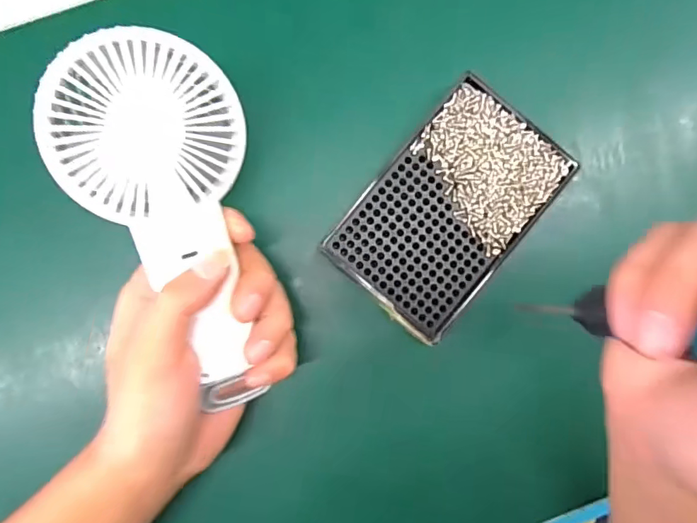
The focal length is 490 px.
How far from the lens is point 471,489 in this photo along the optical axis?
32.2 cm

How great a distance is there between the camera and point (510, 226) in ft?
0.952

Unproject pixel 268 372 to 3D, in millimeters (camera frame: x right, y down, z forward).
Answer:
(-41, 56, 251)

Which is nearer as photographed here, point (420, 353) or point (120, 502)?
point (120, 502)

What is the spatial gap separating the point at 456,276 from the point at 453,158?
2.75 inches

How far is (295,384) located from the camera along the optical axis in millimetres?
321

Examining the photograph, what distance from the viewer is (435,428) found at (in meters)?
0.331

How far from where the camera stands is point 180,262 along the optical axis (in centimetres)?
22.3

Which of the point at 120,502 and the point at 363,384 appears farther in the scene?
the point at 363,384

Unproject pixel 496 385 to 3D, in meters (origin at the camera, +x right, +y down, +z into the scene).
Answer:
(0.099, 0.083, 0.330)

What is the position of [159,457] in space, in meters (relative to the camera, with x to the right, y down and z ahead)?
(-0.087, 0.090, 0.226)

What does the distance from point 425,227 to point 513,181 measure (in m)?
0.057

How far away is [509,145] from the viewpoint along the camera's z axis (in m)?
0.289

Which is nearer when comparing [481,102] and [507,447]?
[481,102]

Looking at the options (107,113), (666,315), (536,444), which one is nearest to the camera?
(666,315)

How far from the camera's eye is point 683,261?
0.153 meters

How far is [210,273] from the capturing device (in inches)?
8.51

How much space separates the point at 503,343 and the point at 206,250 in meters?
0.207

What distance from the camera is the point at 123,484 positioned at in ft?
0.740

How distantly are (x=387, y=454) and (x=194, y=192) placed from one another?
21.6cm

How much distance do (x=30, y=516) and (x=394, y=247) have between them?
0.225 metres

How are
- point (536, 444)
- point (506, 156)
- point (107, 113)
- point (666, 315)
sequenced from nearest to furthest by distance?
1. point (666, 315)
2. point (107, 113)
3. point (506, 156)
4. point (536, 444)
